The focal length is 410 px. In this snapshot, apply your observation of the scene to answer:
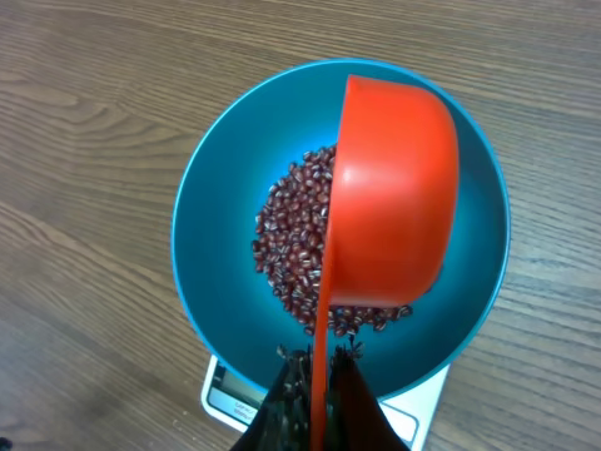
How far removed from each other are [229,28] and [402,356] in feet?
1.014

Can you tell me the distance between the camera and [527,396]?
0.237m

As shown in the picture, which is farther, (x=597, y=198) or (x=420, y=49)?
(x=420, y=49)

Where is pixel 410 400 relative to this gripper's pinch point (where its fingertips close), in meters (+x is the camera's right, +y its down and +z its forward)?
(0.059, 0.071, 0.145)

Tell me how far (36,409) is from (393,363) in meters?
0.331

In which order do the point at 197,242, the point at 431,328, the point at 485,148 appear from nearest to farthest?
1. the point at 485,148
2. the point at 431,328
3. the point at 197,242

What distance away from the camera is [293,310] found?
24.8 centimetres

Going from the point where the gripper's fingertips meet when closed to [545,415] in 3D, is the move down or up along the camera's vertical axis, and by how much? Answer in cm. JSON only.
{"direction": "down", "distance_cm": 8.0}

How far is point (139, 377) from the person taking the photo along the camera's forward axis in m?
0.334

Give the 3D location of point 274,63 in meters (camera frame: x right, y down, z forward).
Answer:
(-0.020, -0.134, 0.338)

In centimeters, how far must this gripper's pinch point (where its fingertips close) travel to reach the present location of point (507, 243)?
10.6

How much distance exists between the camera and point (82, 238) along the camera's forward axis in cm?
37.9

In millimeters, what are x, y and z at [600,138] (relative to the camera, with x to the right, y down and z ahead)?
(192, -56, 245)

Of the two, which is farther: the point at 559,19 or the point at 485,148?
the point at 559,19

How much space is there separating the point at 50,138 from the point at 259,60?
229 mm

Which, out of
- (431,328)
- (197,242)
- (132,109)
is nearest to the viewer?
(431,328)

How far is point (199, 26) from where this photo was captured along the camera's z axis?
0.373 meters

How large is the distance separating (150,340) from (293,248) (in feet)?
0.538

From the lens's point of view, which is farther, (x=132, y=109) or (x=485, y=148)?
(x=132, y=109)

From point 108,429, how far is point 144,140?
0.795 ft

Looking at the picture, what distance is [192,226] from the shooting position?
22.8 cm

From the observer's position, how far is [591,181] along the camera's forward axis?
242 mm

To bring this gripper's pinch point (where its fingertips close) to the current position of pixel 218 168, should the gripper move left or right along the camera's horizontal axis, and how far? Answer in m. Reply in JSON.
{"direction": "left", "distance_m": 0.053}

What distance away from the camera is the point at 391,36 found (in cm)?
30.6

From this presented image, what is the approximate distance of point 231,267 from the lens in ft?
0.819

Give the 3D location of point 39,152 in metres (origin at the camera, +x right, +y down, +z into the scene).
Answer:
(-0.256, -0.072, 0.417)

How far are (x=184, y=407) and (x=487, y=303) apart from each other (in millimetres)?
250
